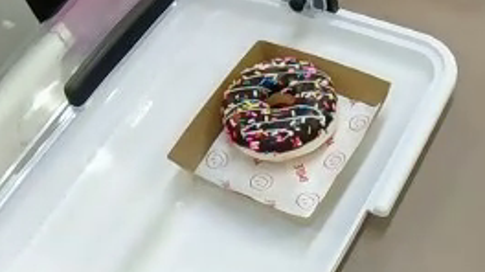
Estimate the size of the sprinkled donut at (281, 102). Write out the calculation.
Actual size: about 9.0 cm
Edge pixels: (223, 108), (335, 108)
Size in the image = 335 - 223 = 112 px
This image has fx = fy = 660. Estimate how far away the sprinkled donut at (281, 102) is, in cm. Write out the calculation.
Distance = focal length * actual size / size in the image = 660 * 9.0 / 112 = 53.0 cm
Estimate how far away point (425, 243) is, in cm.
48.8
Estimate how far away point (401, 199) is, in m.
0.511
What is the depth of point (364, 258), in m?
0.488
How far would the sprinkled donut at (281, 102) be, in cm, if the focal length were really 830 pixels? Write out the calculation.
Distance = focal length * actual size / size in the image = 830 * 9.0 / 112 = 66.7 cm
